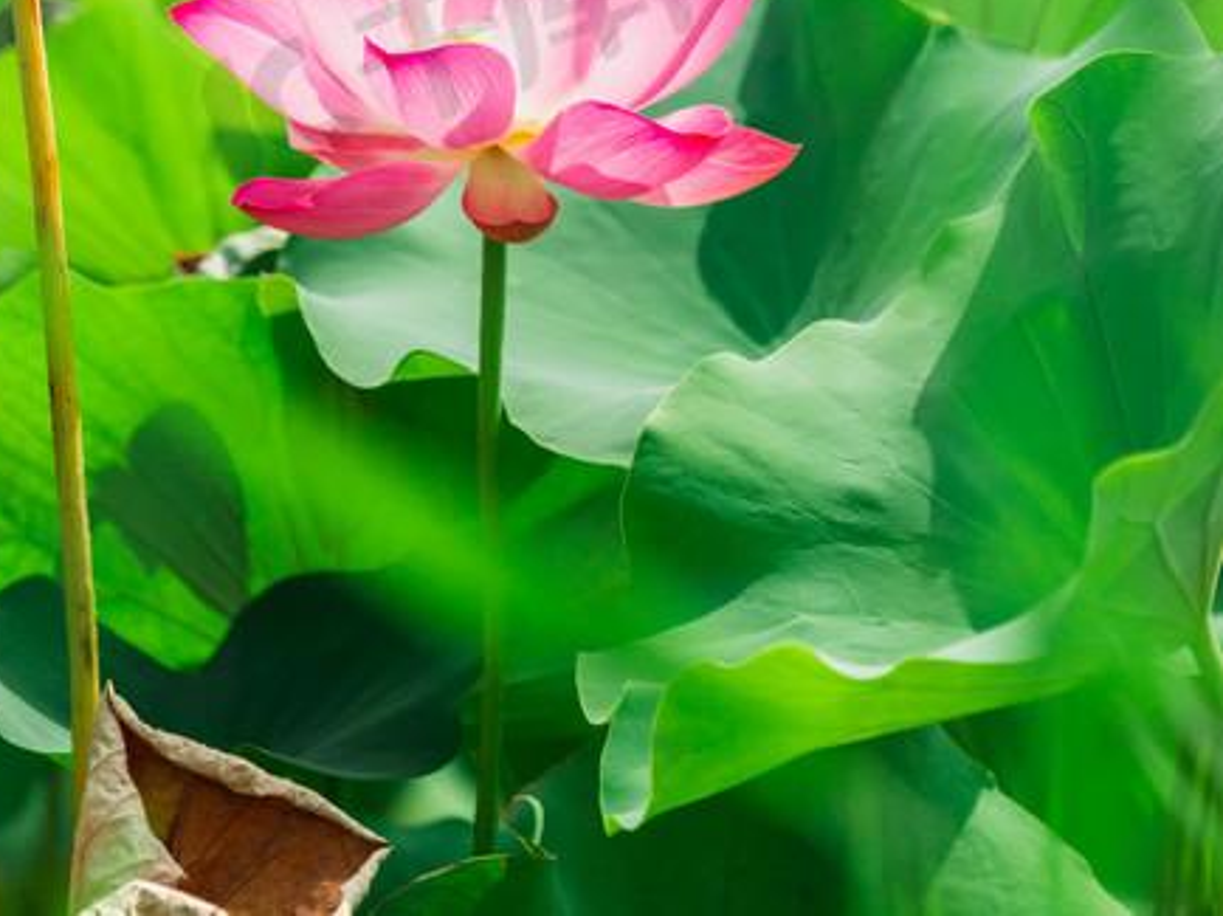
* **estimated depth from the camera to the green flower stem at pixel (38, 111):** 5.5 feet
